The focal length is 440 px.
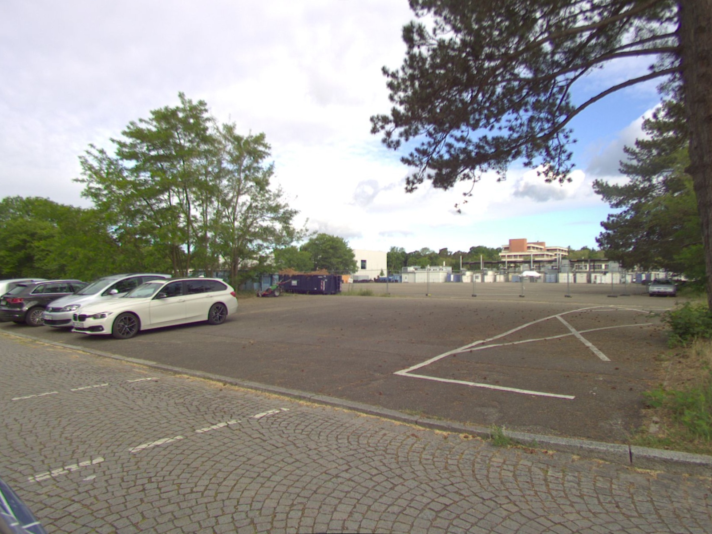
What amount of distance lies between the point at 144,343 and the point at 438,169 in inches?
344

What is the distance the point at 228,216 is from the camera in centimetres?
2636

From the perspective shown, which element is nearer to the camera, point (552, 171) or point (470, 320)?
point (470, 320)

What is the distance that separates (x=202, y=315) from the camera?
1285 centimetres

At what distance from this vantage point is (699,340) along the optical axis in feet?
27.4

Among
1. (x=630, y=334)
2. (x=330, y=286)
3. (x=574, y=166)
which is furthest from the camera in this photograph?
(x=330, y=286)

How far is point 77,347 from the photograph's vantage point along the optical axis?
10.3 m

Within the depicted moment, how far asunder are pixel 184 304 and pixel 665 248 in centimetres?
4085

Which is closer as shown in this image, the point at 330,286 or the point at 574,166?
the point at 574,166

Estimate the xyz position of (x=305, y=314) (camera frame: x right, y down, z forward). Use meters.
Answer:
(-1.84, 1.67, 16.06)

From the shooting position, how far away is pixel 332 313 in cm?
1602

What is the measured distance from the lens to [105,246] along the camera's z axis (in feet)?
65.6

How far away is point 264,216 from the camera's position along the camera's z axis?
2577 cm

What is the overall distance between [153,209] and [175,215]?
5.14m

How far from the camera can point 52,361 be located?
845 centimetres

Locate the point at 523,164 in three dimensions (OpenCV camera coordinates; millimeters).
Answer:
(5387, -3191, 14396)

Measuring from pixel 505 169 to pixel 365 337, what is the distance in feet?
17.4

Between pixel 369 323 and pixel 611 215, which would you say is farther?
pixel 611 215

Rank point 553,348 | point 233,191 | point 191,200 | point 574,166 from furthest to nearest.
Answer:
point 233,191 → point 191,200 → point 574,166 → point 553,348

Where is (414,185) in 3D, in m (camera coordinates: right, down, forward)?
(1.50, -2.06, 11.55)

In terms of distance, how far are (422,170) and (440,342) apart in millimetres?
4601

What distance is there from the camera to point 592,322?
12596mm

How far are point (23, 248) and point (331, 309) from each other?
270 feet
